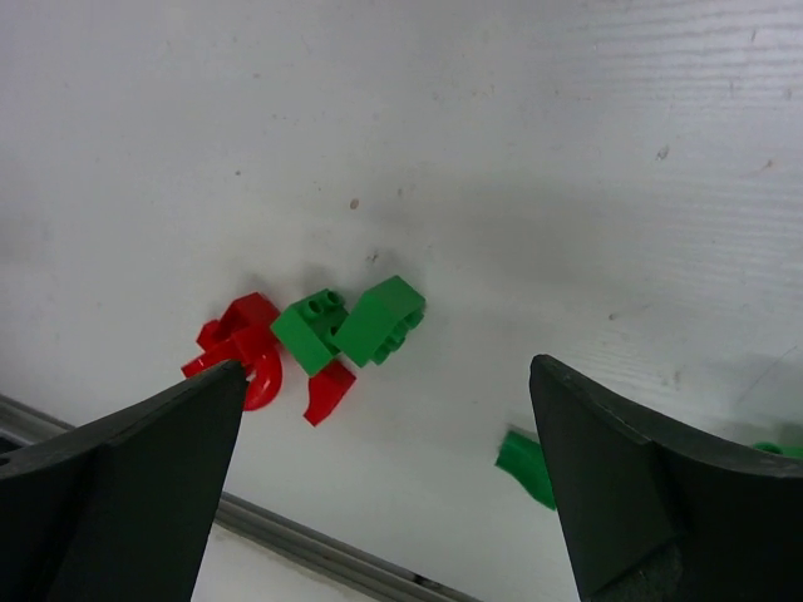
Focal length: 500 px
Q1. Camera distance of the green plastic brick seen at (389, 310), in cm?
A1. about 21 cm

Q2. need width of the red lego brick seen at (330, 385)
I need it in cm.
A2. about 2 cm

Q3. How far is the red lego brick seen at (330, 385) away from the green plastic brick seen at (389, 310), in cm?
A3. about 7 cm

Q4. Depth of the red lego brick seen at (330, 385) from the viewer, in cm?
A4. about 25 cm

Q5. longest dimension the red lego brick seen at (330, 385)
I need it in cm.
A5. about 3 cm

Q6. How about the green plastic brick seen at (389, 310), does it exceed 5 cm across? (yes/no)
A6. no

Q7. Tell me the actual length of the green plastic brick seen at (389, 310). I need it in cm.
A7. about 4 cm

